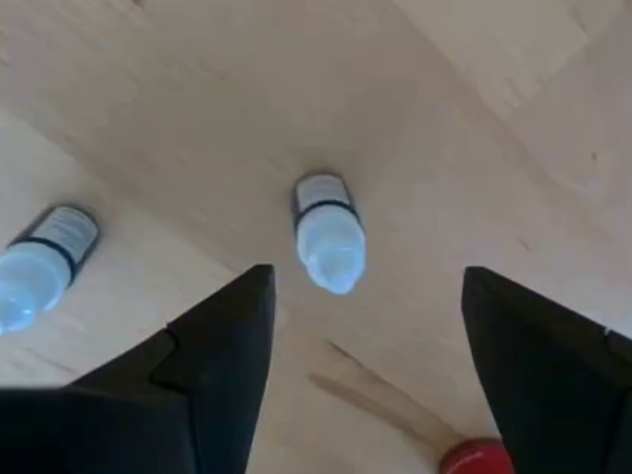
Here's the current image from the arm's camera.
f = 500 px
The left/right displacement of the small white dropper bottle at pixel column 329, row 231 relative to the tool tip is 1.0 centimetres left.
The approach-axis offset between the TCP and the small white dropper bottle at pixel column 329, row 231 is 1.7 centimetres.
